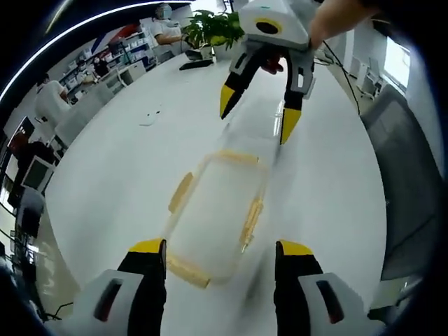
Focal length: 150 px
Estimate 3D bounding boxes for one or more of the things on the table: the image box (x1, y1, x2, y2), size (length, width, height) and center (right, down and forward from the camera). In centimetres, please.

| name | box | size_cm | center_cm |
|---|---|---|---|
| clear plastic container | [164, 150, 268, 288] | [20.5, 11.2, 2.9] | [-1.3, 5.2, 18.4] |

